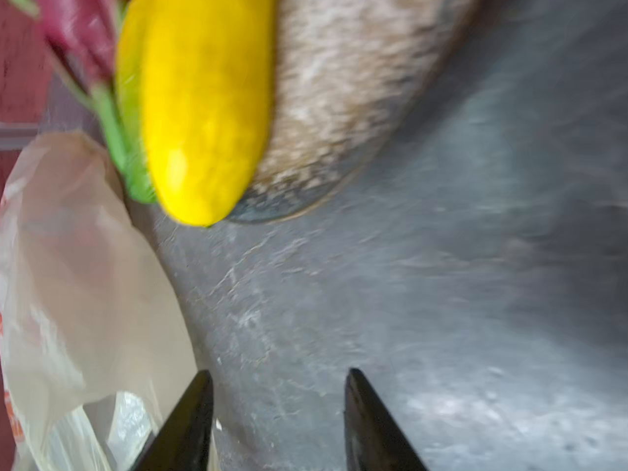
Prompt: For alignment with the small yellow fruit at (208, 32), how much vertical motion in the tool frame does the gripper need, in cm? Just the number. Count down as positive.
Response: -8.6

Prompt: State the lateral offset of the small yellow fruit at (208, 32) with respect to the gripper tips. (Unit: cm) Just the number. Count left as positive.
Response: 2.7

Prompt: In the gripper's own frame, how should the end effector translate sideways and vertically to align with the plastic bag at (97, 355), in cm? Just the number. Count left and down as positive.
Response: [13.3, 11.6]

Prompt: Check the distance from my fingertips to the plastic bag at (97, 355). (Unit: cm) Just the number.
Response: 20.9

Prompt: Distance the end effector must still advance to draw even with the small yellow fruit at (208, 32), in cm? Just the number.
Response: 8.1

